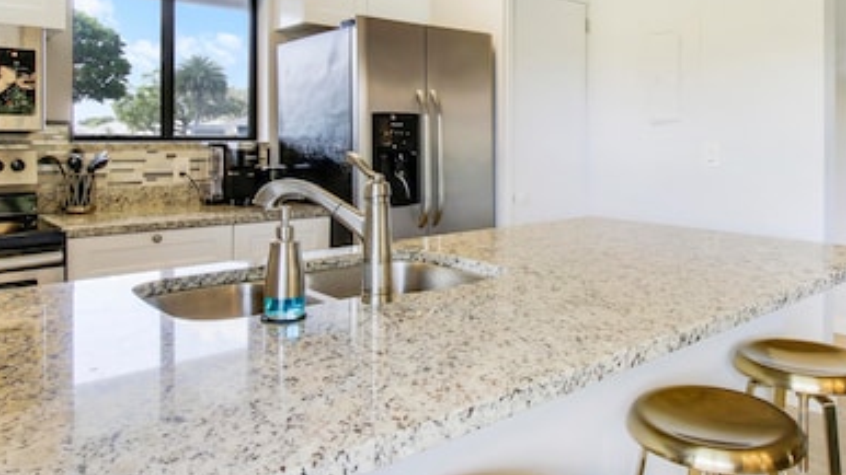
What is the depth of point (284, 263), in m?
1.135
